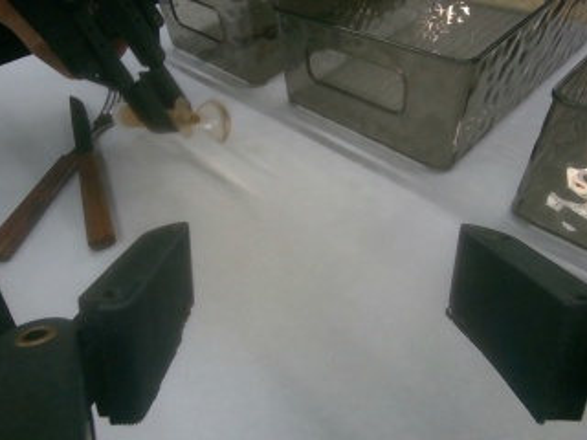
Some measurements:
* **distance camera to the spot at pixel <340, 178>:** 26.6 centimetres
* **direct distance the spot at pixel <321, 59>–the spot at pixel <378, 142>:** 6.9 centimetres
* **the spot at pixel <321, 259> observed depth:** 22.4 centimetres
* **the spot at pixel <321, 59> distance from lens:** 27.3 centimetres
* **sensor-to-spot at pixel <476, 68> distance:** 20.8 centimetres
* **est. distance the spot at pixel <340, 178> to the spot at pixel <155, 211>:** 12.5 centimetres
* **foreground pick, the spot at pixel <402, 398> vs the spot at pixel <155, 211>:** the spot at pixel <402, 398>
